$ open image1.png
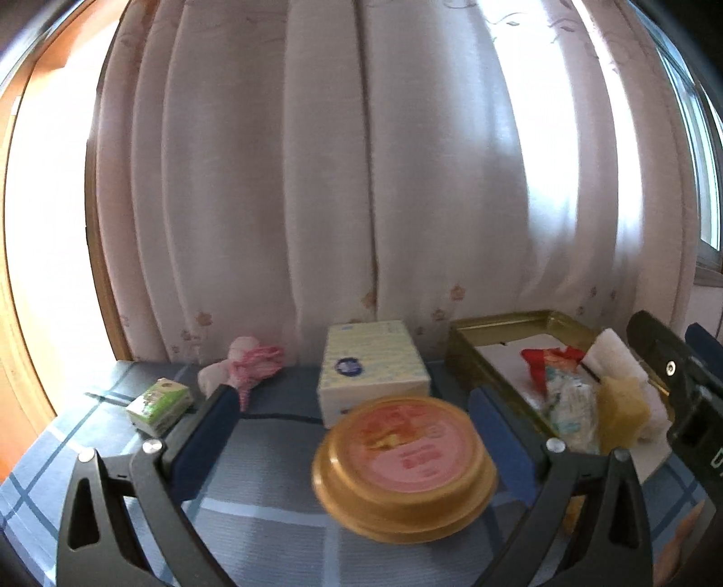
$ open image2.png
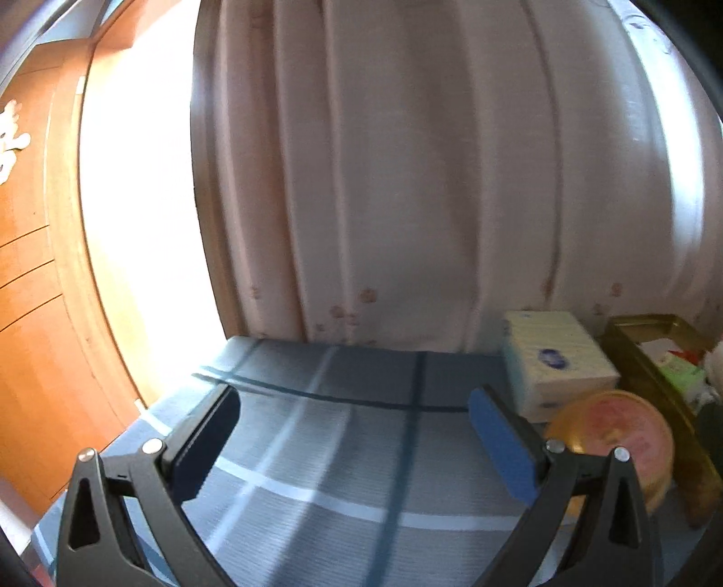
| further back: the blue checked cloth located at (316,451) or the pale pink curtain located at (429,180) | the pale pink curtain |
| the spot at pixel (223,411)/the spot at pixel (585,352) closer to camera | the spot at pixel (223,411) |
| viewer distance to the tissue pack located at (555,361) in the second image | 18.2 cm |
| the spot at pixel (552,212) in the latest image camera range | 21.4 cm |
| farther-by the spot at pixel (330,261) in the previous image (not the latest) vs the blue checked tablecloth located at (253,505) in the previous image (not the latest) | 14.3 cm |
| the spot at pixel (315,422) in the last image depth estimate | 22.6 cm |
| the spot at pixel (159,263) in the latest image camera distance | 81.6 cm |
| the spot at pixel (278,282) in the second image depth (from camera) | 31.6 cm |
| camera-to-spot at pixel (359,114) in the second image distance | 19.8 cm |
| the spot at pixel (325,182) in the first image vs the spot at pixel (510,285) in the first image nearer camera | the spot at pixel (325,182) in the first image |
